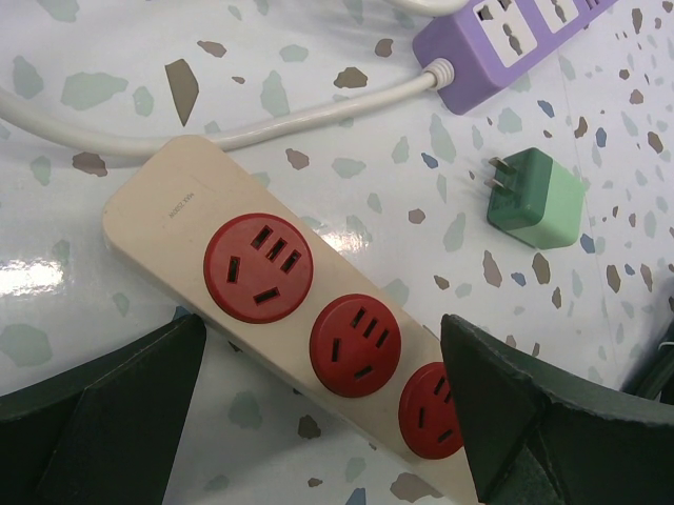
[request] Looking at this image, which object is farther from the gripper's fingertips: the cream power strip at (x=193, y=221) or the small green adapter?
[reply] the small green adapter
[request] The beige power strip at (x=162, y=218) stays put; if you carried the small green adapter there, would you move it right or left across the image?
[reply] left
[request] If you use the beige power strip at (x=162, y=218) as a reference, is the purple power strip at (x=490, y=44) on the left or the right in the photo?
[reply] right
